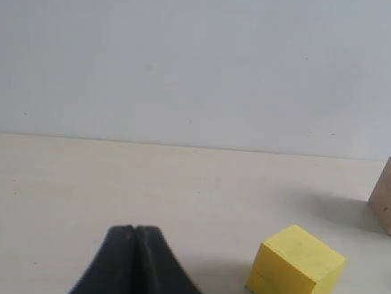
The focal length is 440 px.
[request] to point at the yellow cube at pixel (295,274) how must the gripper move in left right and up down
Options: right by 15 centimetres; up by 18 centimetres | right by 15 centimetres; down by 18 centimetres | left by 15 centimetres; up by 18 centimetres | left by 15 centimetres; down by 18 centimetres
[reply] right by 15 centimetres; down by 18 centimetres
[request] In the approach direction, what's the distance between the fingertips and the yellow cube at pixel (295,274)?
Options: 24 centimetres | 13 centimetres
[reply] 24 centimetres
